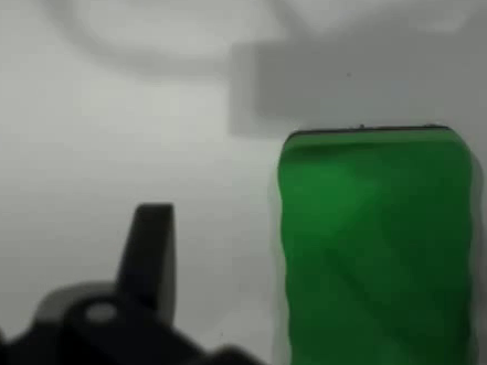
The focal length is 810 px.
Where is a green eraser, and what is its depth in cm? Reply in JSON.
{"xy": [377, 182], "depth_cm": 23.6}
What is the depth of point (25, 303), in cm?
27.6
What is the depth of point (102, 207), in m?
0.264
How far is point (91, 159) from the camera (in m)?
0.261
